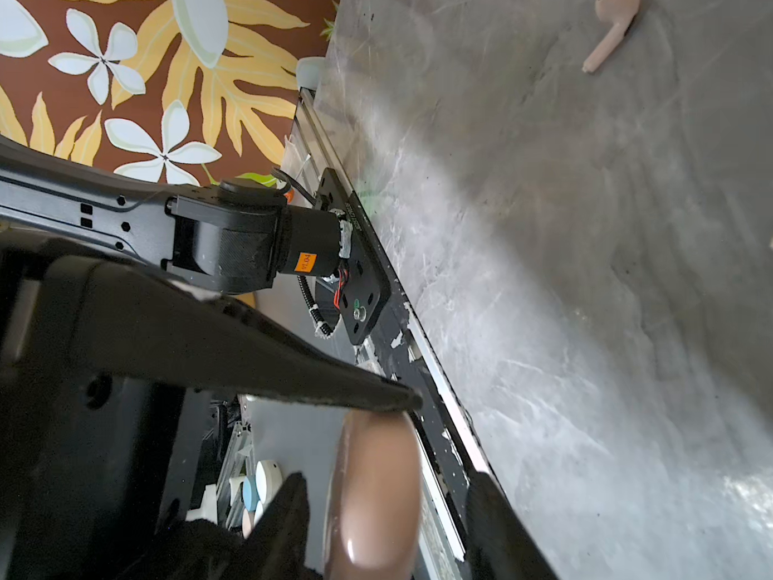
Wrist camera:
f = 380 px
need to line the fingers up with the pale pink stemmed plastic earbud at pixel (617, 5), which way, left or right?
=> right
On the wrist camera, does the arm need to shift up or down to be pointed dead at the pale pink stemmed plastic earbud at pixel (617, 5)?
=> up
is the orange sticker on the gripper's right side
=> nope
